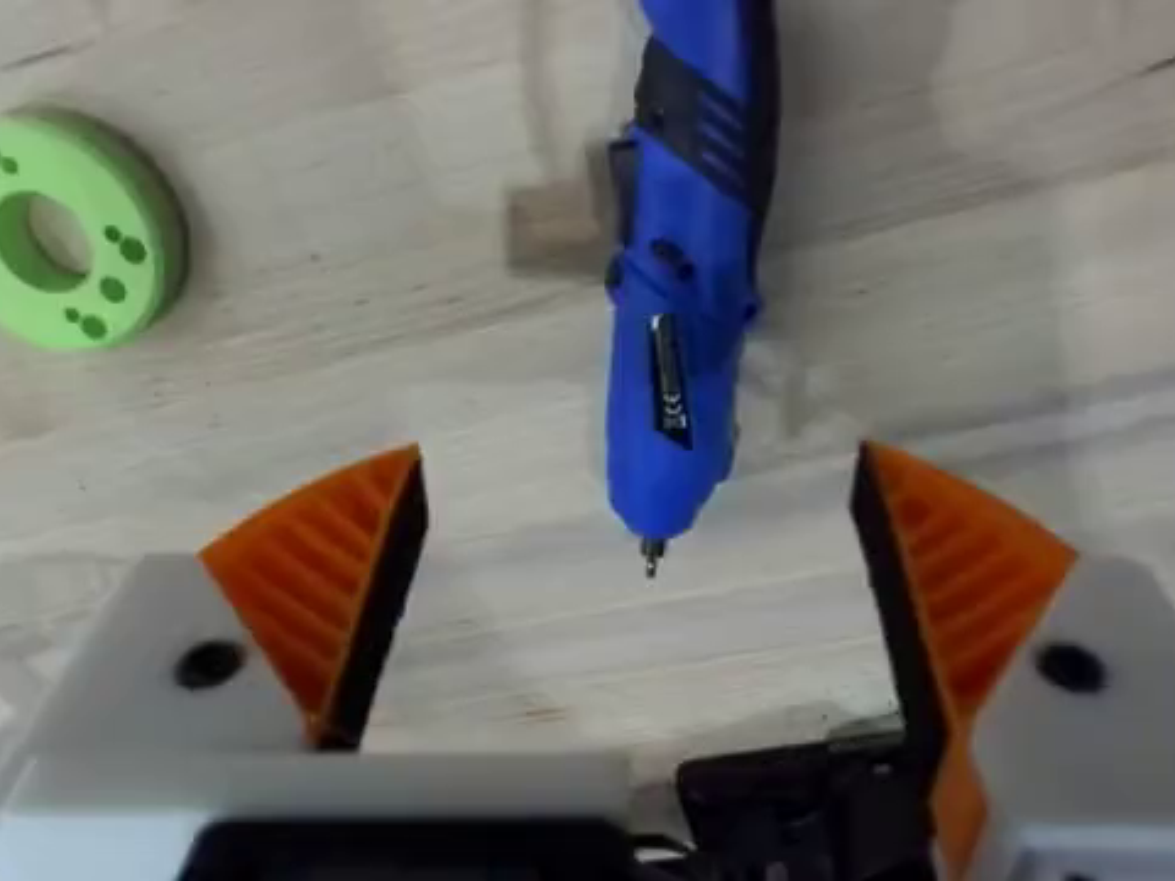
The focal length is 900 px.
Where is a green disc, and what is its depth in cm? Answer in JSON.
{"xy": [35, 155], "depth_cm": 31.6}
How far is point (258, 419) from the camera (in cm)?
38.0
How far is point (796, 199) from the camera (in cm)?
32.2
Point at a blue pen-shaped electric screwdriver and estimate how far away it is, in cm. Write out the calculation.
Pixel: (693, 150)
Edge pixels: (608, 286), (754, 289)
Apparent size = √((754 − 608)² + (289 − 286)²) = 146 px
Physical size ≈ 5.0 cm
Distance from the camera = focal length × physical size ÷ apparent size = 900 × 5.0 ÷ 146 = 30.8 cm
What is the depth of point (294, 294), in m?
0.353
